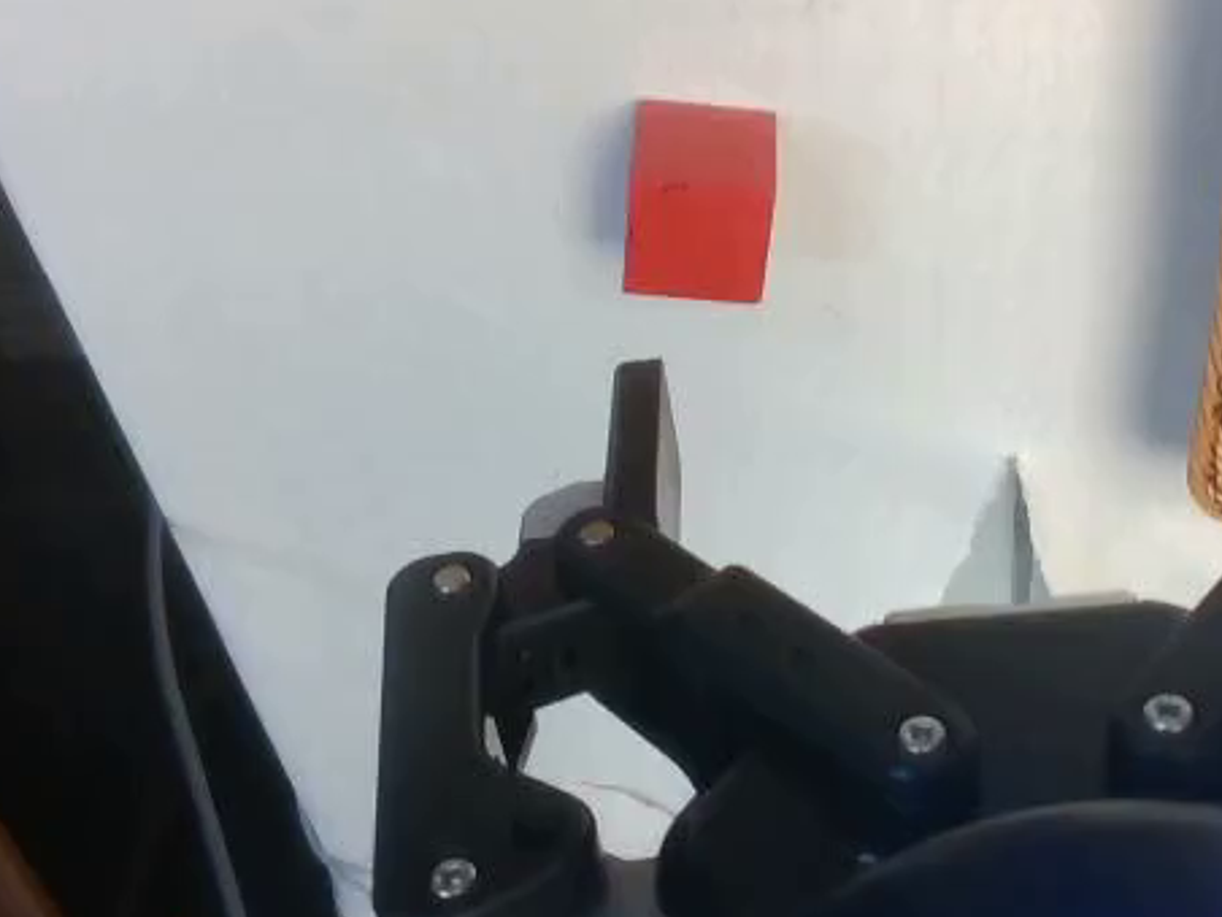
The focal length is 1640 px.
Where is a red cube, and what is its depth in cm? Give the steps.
Position in the image: (704, 174)
Edges: (692, 296), (709, 107)
Size in pixels = sqrt((709 - 692)^2 + (296 - 107)^2) = 190 px
Actual size ≈ 6.6 cm
Depth = focal length * actual size / size in pixels = 1640 * 6.6 / 190 = 57.0 cm
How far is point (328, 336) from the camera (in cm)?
66.6
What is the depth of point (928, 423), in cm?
68.9
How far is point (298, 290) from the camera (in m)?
0.650
